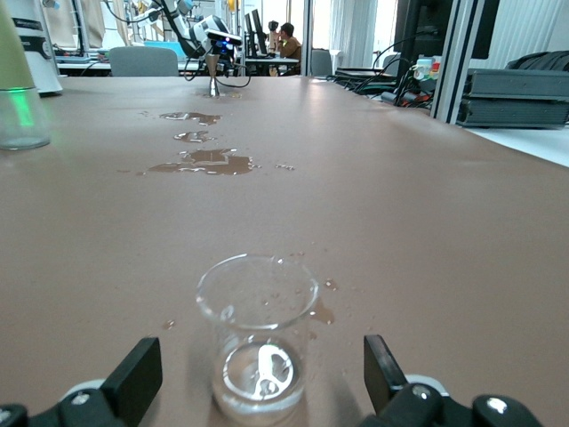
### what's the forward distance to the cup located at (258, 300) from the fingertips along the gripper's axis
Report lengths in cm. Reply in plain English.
The approach depth from the fingertips to the cup located at (258, 300) is about 6.5 cm.

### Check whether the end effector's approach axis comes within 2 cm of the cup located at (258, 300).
yes

